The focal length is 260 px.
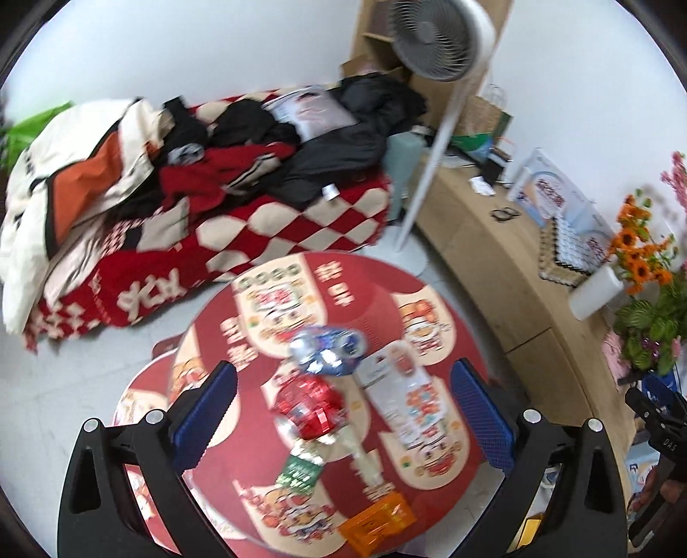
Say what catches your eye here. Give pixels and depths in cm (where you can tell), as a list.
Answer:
- blue-silver wrapper [328, 348]: 42.8 cm
- orange packet [378, 521]
- round red table [373, 300]: 50.5 cm
- crumpled red wrapper [310, 405]: 35.5 cm

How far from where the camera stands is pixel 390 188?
2.973ft

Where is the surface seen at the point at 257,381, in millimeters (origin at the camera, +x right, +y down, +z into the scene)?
(-136, 156, 392)

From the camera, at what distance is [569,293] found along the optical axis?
24.34 inches

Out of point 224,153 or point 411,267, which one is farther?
point 411,267

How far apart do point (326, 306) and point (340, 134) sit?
22.75 inches

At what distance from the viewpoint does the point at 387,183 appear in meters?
0.901

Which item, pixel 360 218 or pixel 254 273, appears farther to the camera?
pixel 360 218

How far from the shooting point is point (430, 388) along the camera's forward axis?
1.384 feet

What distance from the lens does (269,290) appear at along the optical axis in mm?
482

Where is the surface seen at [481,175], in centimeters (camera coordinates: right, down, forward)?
(50.1, -39.3, 79.5)

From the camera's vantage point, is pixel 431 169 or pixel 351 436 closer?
pixel 351 436

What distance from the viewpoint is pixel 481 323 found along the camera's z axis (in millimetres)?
1038

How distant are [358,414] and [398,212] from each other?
86.5 cm

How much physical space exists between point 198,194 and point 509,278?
0.942m

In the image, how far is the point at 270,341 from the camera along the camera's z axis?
0.432 m

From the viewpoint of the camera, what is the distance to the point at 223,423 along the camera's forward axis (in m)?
0.346

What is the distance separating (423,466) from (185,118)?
1.122 meters
